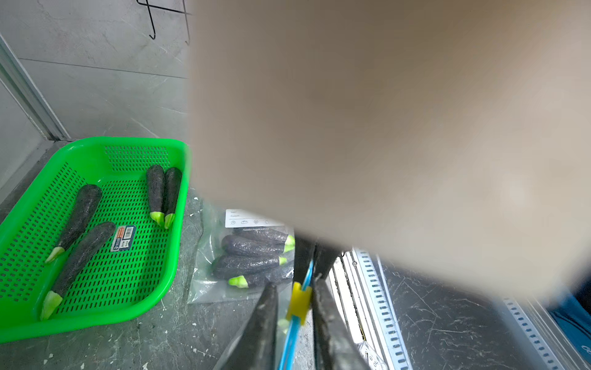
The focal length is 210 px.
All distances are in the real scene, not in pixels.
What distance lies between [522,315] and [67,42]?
1.26 meters

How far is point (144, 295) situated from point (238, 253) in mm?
181

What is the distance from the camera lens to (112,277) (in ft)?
1.31

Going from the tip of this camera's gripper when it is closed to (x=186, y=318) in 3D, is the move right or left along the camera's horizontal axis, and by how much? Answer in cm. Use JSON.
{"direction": "left", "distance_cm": 20.2}

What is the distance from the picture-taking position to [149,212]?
1.622 ft

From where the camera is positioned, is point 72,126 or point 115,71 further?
point 72,126

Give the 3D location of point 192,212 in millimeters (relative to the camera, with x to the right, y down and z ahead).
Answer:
(-259, 84, 523)

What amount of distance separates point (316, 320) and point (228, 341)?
40.2 centimetres

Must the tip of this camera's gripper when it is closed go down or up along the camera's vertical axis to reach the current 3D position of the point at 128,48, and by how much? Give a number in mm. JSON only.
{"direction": "up", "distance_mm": 349}

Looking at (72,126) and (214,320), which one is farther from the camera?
(72,126)

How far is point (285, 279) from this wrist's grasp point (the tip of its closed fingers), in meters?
0.37

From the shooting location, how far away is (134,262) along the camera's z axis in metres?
0.42

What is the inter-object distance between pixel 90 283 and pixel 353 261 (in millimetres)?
550

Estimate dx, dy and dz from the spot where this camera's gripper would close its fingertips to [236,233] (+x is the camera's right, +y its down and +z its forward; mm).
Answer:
(-134, 72, 381)

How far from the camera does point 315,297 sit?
8.1 centimetres

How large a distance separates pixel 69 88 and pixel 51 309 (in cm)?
51.5

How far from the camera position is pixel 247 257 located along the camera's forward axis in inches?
17.65

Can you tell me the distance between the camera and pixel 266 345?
0.207 ft

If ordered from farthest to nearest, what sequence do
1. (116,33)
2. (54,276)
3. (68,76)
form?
(68,76), (116,33), (54,276)

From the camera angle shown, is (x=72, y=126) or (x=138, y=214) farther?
(x=72, y=126)

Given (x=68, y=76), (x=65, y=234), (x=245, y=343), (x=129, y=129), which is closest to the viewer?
(x=245, y=343)

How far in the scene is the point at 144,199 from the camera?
20.21 inches

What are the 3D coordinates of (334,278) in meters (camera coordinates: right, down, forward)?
(0.094, 0.223, 0.487)

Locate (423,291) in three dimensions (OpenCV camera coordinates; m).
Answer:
(0.317, 0.264, 0.506)

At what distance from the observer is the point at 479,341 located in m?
0.46

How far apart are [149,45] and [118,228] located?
0.42m

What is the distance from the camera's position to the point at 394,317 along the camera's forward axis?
17.97 inches
